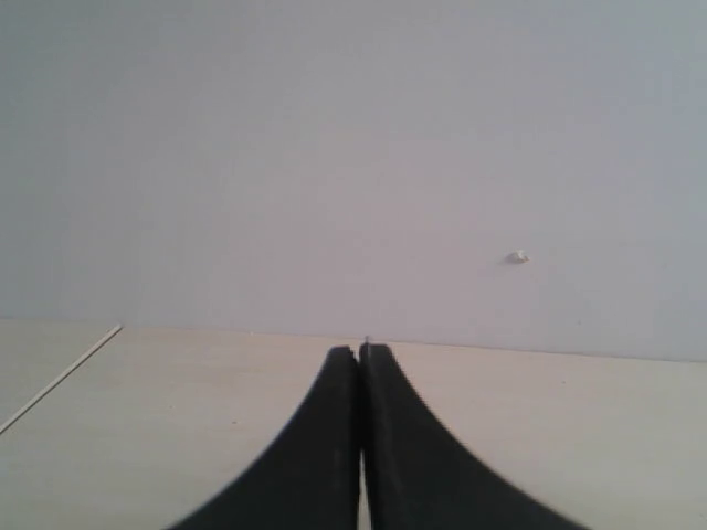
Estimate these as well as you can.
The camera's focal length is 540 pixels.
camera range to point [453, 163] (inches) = 24.9
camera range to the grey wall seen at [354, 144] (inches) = 25.0
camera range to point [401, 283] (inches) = 27.3
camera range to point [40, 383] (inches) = 24.0
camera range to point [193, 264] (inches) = 28.1
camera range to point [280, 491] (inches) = 2.6
